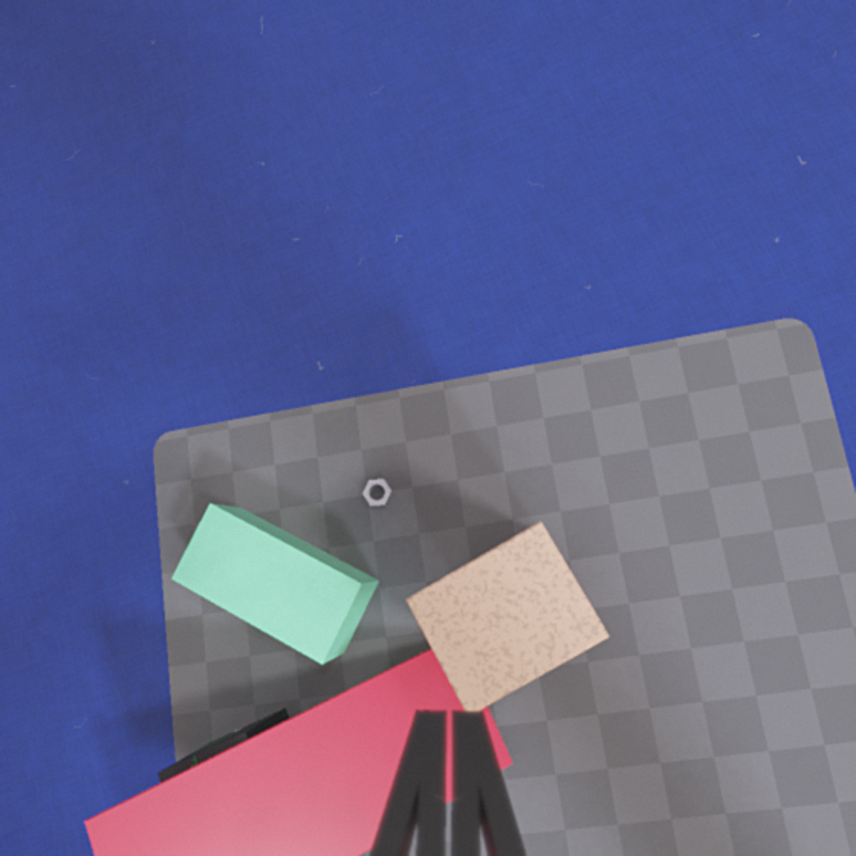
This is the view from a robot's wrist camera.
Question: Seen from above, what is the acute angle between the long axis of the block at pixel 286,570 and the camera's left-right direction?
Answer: 26°

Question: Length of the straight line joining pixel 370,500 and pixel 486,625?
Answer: 189 millimeters

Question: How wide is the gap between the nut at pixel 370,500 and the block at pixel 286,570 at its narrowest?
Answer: 40 millimeters

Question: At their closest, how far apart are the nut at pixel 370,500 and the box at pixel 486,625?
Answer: 64 millimeters

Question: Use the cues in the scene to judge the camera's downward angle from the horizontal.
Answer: 77°

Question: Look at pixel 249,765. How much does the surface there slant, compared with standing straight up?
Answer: 62°

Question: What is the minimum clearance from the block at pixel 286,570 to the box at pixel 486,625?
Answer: 49 millimeters

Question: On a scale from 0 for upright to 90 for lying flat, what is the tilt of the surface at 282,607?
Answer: 90°

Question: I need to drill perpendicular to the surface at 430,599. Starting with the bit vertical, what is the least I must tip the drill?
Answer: 1°

